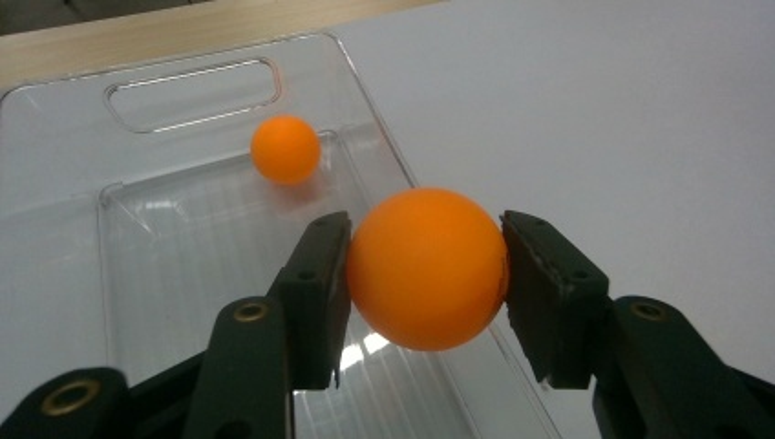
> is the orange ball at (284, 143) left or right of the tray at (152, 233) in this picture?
right
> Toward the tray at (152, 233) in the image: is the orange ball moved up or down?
down
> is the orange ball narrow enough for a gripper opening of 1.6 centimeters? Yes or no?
no
